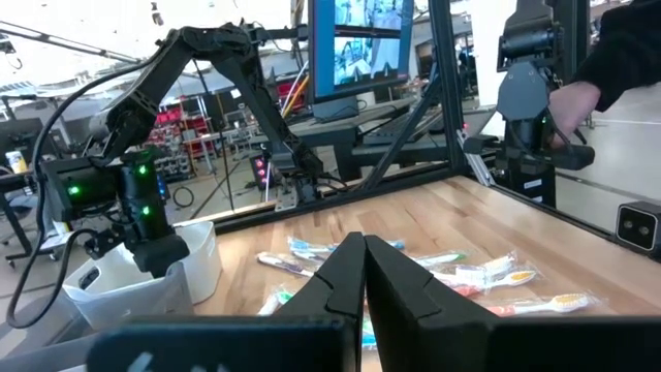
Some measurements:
For pointing at the toothbrush near (565, 303), the required shift in the wrist image is down.
In the gripper's forward direction, the gap from the tips to the toothbrush near (565, 303) measures one hundred sixty-five millimetres.
The lateral shift required before the jaws line up with the toothbrush near (565, 303) is two hundred thirteen millimetres right.
